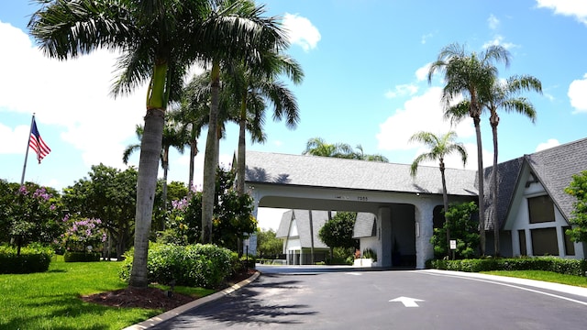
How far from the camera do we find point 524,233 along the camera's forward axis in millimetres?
29344

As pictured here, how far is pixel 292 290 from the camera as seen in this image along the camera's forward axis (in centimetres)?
1619

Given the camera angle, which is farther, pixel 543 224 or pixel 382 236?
pixel 382 236

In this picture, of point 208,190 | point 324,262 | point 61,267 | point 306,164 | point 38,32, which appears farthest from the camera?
point 324,262

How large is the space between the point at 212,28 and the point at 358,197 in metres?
21.6

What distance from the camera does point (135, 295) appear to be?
1094 centimetres

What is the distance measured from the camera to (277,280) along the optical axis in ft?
66.8

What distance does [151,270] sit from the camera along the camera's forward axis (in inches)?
548

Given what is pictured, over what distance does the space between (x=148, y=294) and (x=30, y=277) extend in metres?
7.38

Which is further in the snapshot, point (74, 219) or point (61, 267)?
point (74, 219)

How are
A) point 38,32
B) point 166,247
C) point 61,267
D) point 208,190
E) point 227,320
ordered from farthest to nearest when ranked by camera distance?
point 61,267
point 208,190
point 166,247
point 38,32
point 227,320

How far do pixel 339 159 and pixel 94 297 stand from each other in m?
27.0

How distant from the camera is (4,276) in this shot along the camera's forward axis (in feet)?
54.5

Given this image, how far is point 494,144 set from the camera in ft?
94.3

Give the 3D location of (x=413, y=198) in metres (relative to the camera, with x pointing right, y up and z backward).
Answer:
(9.12, -2.55, -33.94)

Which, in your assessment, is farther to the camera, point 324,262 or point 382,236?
point 324,262

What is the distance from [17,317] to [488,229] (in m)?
28.9

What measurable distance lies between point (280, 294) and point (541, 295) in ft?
27.2

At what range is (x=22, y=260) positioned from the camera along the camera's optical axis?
18.9 meters

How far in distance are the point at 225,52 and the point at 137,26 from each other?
8.35 ft

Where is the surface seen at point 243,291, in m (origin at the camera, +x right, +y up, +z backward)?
(-1.77, -4.46, -15.74)

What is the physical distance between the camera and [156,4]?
10.6 m

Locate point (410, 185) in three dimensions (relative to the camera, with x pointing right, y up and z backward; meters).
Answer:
(8.87, -1.56, -33.78)
